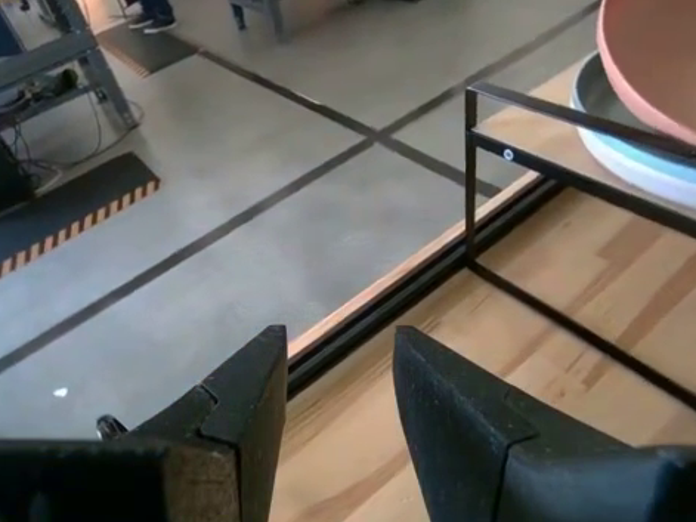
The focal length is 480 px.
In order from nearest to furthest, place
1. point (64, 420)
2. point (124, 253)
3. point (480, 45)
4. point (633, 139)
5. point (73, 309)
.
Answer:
point (633, 139) < point (64, 420) < point (73, 309) < point (124, 253) < point (480, 45)

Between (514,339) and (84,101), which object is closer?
(514,339)

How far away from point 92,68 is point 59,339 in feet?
5.671

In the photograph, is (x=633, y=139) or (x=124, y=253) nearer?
(x=633, y=139)

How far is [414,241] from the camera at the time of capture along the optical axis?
5.665 feet

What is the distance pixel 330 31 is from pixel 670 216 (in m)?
3.442

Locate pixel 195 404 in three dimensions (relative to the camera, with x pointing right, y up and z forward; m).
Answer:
(-0.022, -0.021, 0.067)

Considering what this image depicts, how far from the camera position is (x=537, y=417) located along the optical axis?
69 millimetres

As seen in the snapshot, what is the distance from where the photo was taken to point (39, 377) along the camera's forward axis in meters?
1.526

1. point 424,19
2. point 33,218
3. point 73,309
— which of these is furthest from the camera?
point 424,19

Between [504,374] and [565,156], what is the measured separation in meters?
0.165

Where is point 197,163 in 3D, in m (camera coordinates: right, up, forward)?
(-0.764, 0.493, 2.358)

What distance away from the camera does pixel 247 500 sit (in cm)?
6.2

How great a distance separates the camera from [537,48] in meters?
2.669

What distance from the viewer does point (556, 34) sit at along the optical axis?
2.753 metres

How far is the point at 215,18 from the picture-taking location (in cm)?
397.0

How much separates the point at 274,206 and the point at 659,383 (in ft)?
5.790

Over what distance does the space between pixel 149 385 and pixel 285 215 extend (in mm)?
849

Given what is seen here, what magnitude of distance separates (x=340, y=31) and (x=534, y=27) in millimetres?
1220

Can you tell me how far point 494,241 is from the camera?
0.469 m

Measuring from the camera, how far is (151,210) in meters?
2.131

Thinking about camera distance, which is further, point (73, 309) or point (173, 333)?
point (73, 309)

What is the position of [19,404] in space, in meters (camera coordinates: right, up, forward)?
(-1.074, -0.470, 1.458)
